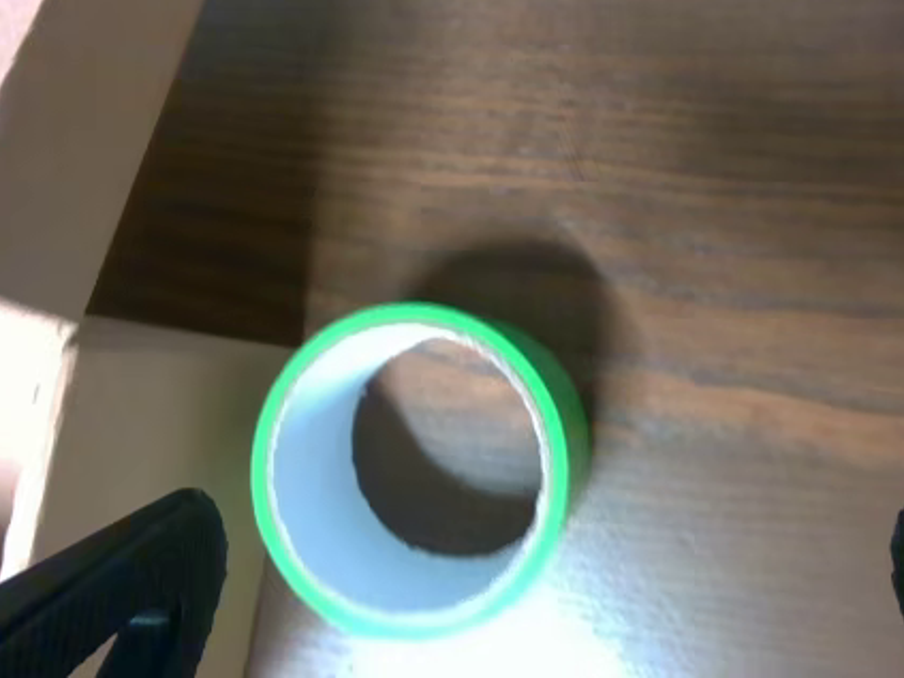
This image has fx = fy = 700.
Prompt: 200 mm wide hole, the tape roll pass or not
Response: yep

